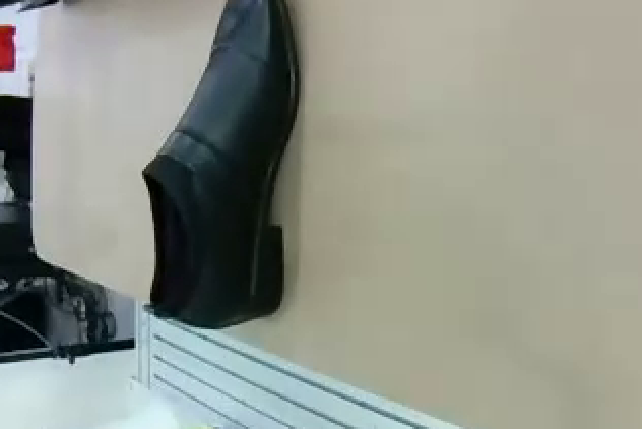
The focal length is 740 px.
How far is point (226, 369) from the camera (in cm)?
90.0
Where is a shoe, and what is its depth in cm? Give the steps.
Pixel: (212, 173)
Endpoints: (165, 142), (283, 152)
Span in pixels = sqrt((283 - 165)**2 + (152 - 142)**2) = 118 px
True span ~ 8.6 cm
Depth = focal length * true span / span in pixels = 740 * 8.6 / 118 = 53.9 cm
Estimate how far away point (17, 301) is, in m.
3.35
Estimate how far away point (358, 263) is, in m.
0.50
